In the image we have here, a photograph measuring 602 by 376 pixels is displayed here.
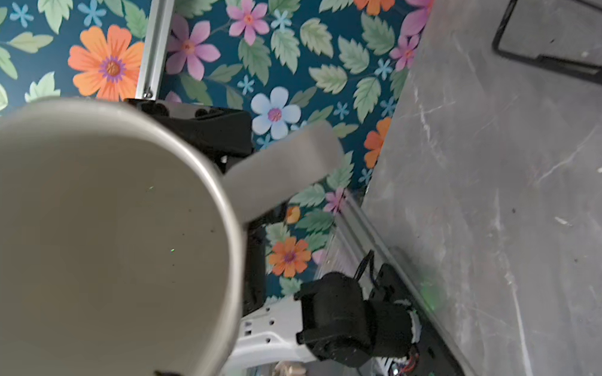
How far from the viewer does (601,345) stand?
30.4 cm

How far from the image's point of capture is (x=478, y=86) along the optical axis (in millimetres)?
479

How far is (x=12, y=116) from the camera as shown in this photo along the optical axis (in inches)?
3.95

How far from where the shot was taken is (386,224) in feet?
2.04

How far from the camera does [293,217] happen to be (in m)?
0.80

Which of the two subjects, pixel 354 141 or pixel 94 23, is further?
pixel 354 141

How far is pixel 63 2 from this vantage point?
586mm

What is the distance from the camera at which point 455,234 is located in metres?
0.48

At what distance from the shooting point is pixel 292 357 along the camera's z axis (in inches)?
18.26

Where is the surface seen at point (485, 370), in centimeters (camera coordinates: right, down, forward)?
(18.5, 17.0, 40.2)

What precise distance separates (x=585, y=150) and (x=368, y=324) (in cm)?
28.0

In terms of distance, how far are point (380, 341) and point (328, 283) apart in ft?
0.29

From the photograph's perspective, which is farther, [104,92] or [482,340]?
[104,92]

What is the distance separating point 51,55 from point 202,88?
0.727 feet

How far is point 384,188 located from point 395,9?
29.3 centimetres

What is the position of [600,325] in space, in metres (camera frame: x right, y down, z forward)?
(0.231, 0.099, 0.306)

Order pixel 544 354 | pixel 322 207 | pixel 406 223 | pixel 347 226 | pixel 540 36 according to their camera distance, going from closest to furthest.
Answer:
pixel 544 354, pixel 540 36, pixel 406 223, pixel 347 226, pixel 322 207

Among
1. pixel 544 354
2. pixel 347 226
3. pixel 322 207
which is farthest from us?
pixel 322 207

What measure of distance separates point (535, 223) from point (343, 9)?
451mm

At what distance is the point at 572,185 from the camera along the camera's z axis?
34.4 centimetres

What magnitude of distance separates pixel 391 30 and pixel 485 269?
1.427 ft

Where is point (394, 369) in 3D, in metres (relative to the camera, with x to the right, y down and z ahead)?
(0.123, 0.220, 0.529)

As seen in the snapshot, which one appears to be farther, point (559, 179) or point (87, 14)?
point (87, 14)
